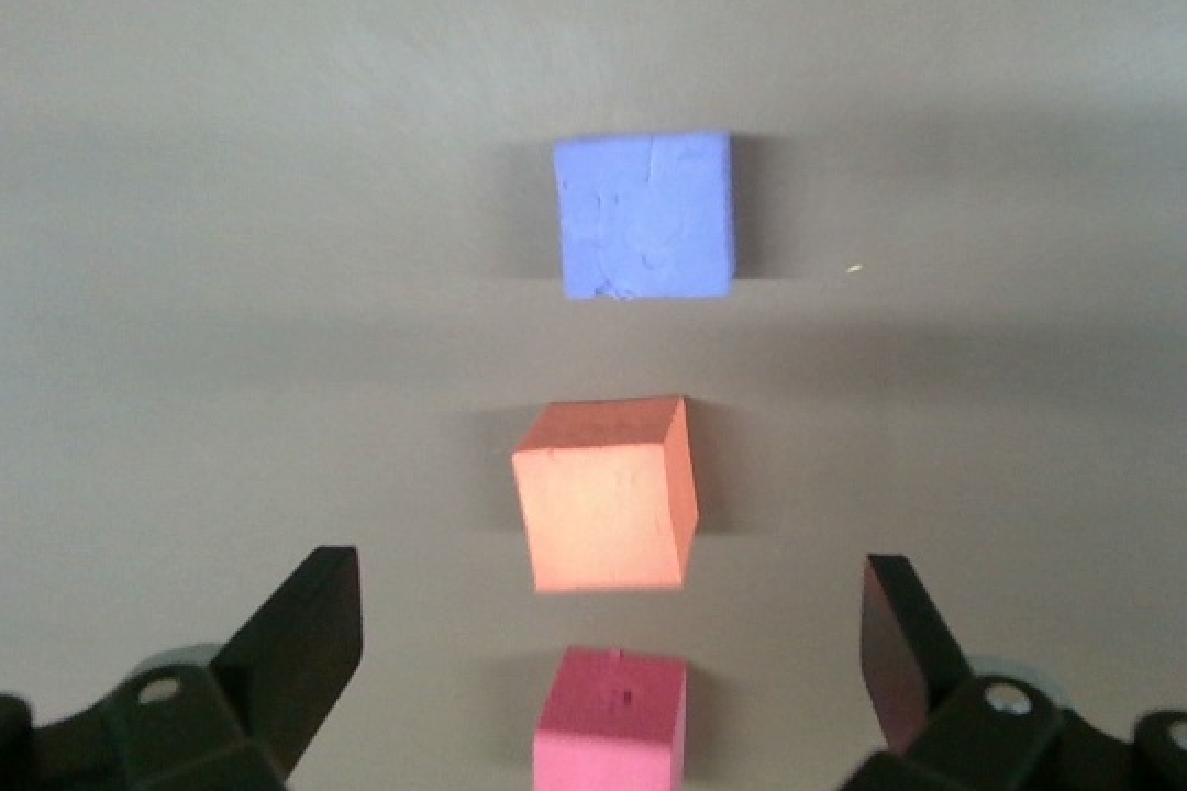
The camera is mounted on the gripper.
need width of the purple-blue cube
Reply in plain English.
The estimated width of the purple-blue cube is 62 mm.
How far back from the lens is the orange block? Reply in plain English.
The camera's distance to the orange block comes out to 337 mm.
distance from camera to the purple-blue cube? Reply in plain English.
The purple-blue cube sits 308 mm from the camera.
